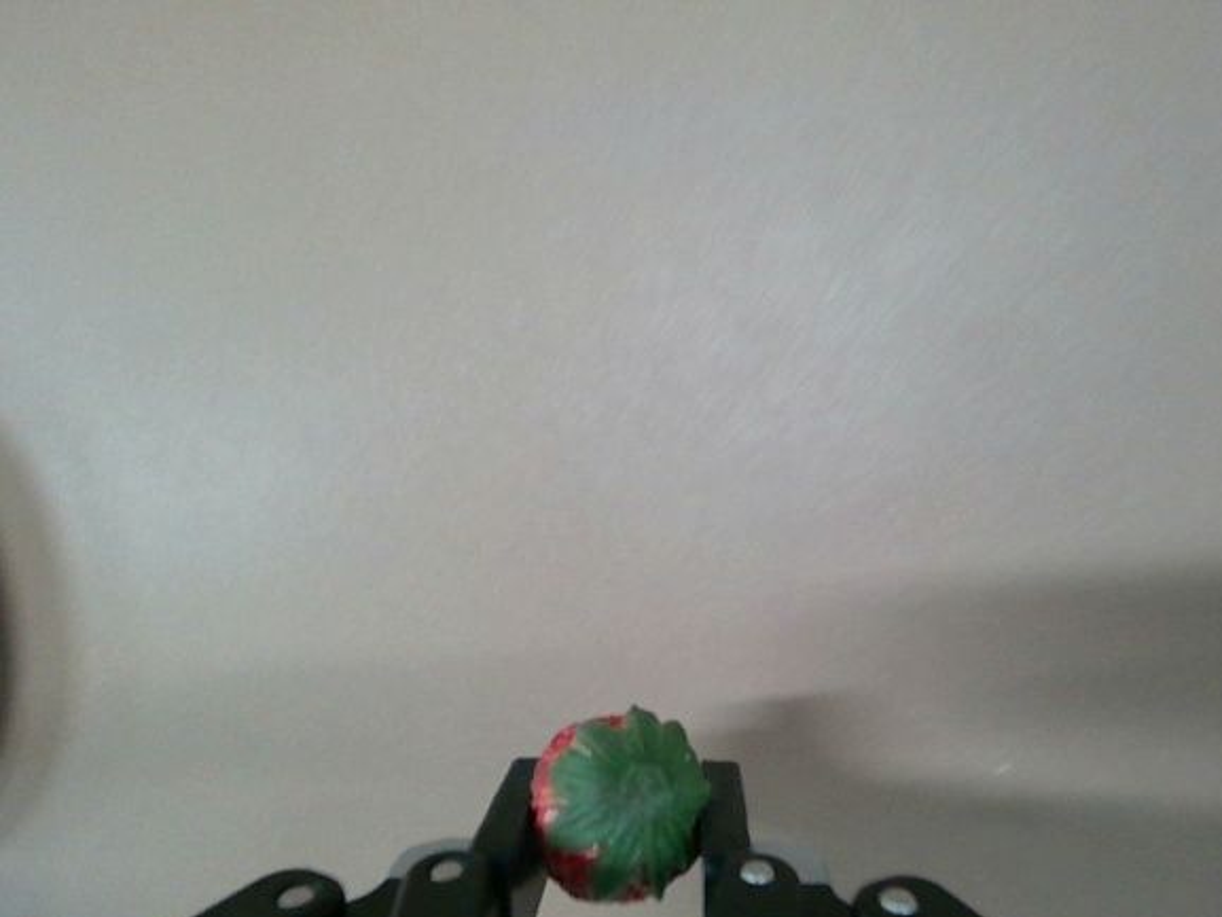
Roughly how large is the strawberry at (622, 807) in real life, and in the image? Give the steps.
True size ~ 3.0 cm
Endpoints: (599, 719), (647, 897)
Size in pixels = sqrt((647 - 599)**2 + (897 - 719)**2) = 184 px
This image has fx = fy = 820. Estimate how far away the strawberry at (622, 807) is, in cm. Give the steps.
Distance = focal length * true size / size in pixels = 820 * 3.0 / 184 = 13.4 cm
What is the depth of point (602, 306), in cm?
20.4
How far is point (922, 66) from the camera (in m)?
0.172
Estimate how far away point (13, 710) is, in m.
0.308
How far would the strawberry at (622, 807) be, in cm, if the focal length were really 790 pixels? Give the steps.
Distance = focal length * true size / size in pixels = 790 * 3.0 / 184 = 12.9 cm
